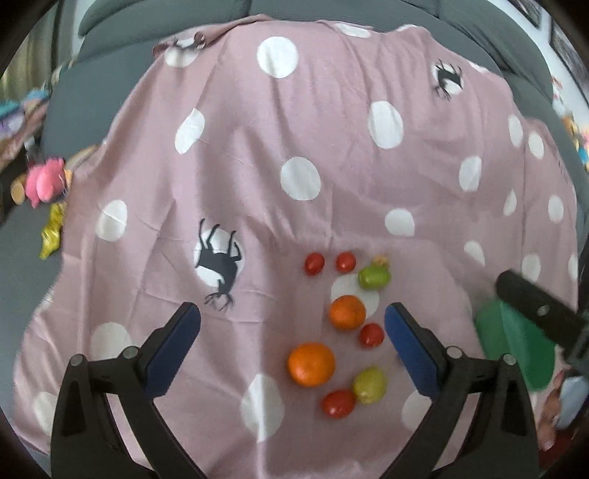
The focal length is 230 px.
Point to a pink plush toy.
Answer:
(46, 181)

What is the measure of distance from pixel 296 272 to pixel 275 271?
39 millimetres

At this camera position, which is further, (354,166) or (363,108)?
(354,166)

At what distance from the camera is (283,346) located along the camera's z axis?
215 millimetres

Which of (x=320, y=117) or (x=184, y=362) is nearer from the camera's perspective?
(x=184, y=362)

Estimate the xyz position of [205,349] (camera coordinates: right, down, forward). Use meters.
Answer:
(-0.095, 0.116, 0.208)

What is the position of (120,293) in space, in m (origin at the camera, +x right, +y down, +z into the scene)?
(-0.222, 0.067, 0.219)

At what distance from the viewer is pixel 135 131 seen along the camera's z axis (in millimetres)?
272

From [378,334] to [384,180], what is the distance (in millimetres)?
242

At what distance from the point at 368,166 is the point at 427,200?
13.6 centimetres

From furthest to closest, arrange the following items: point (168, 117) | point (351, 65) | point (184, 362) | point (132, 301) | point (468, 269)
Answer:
point (468, 269)
point (168, 117)
point (351, 65)
point (132, 301)
point (184, 362)

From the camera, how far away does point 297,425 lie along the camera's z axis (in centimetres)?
15.6

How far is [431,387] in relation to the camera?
5.7 cm

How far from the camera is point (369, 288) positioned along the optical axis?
11.15 inches

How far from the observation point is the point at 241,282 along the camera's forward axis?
0.258 metres

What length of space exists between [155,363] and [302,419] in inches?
6.74

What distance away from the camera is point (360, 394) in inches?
6.89

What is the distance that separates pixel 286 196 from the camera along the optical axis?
319 mm
